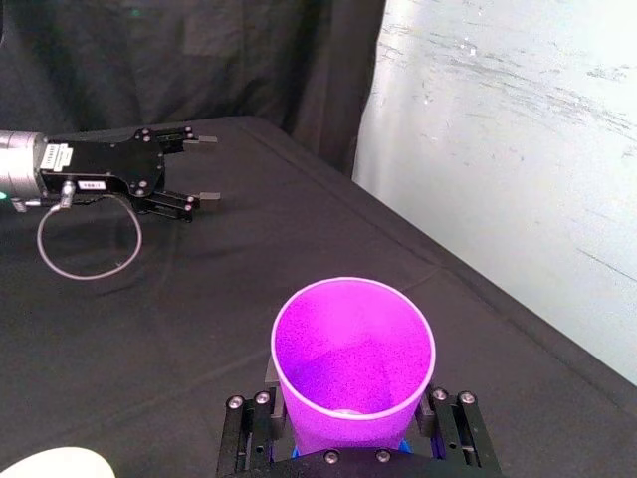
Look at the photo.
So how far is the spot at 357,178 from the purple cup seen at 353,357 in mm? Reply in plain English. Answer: Just about 921 mm.
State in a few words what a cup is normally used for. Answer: Holding drinks
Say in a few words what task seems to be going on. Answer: Gripping and moving a cup
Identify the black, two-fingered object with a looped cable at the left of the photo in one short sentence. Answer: It is a robot gripper on the end of another robot arm.
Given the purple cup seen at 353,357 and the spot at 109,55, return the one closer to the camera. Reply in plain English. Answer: I'd say the purple cup seen at 353,357.
